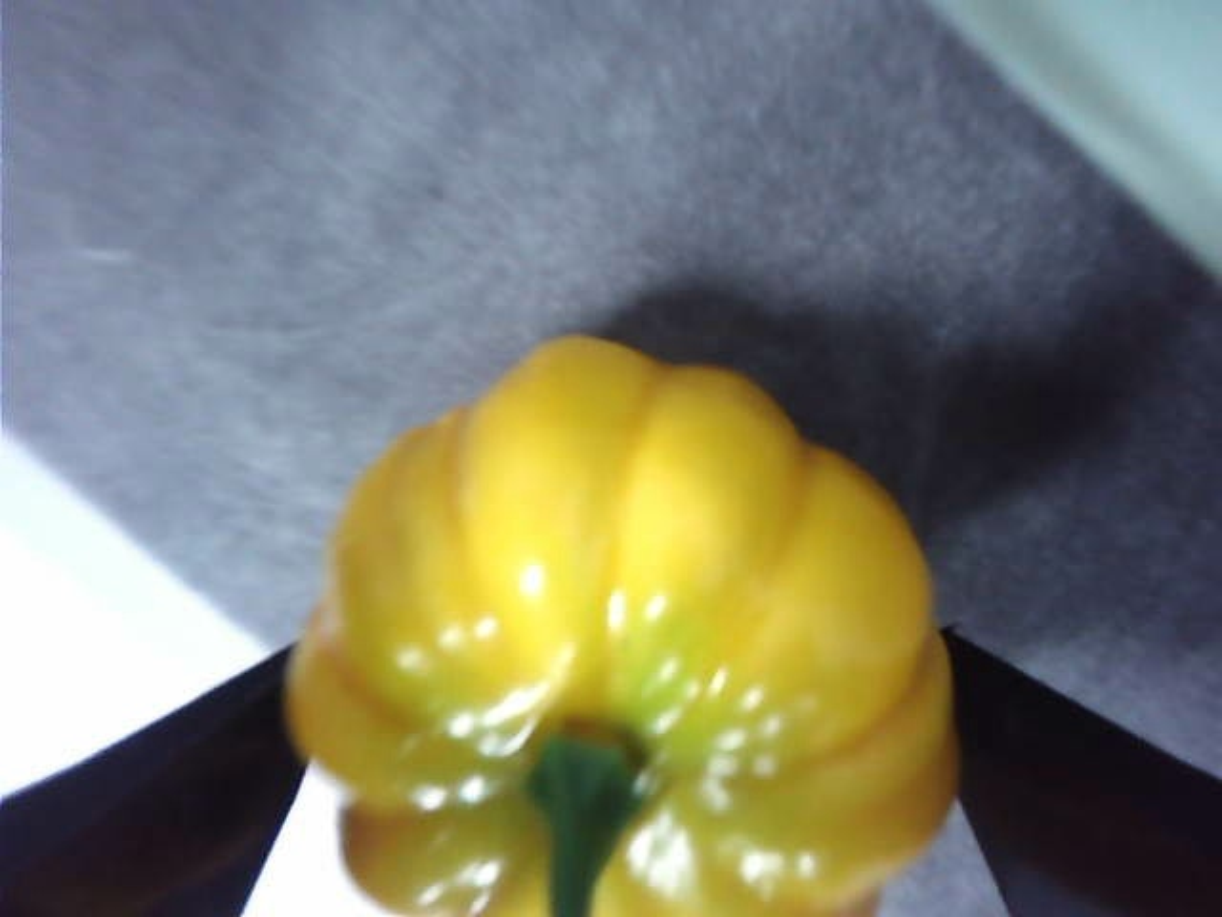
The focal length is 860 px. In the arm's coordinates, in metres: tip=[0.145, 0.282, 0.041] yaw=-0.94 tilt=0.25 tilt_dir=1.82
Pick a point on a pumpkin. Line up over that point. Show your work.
Pumpkin: at (631, 575)
Spot straight below the gripper: (633, 662)
Error right in the image ~ 0.007 m
Error up in the image ~ 0.030 m
Image right, in the arm's axes = (cos(yaw), sin(yaw)) = (cos(-0.94), sin(-0.94)) = (0.590, -0.808)
Image up, in the arm's axes = (-sin(yaw), cos(yaw)) = (0.808, 0.590)
Move = error right * image right + error up * image up = 0.007 * (0.590, -0.808) + 0.030 * (0.808, 0.590) = (0.028, 0.012) m
Goal = tip + move = (0.145, 0.282) + (0.028, 0.012) = (0.173, 0.294) m
Distance to move = sqrt(0.028**2 + 0.012**2) = 0.030 m
Already lined up (within 0.02 m)? 0.030 >= 0.02, so no
